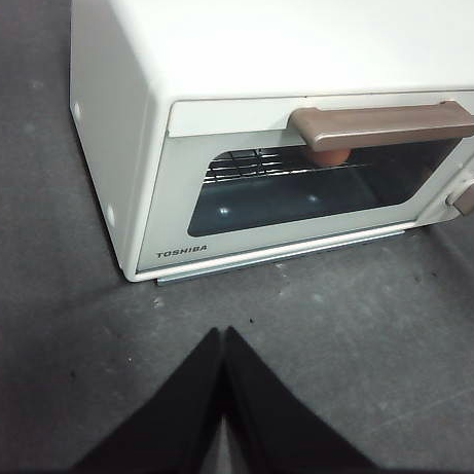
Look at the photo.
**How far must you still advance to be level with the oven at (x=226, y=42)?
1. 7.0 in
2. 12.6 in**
1. 7.0 in

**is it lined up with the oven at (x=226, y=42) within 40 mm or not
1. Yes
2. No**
2. No

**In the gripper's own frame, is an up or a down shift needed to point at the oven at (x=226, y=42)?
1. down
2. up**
2. up

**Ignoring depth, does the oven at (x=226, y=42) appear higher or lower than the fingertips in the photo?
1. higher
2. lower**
1. higher

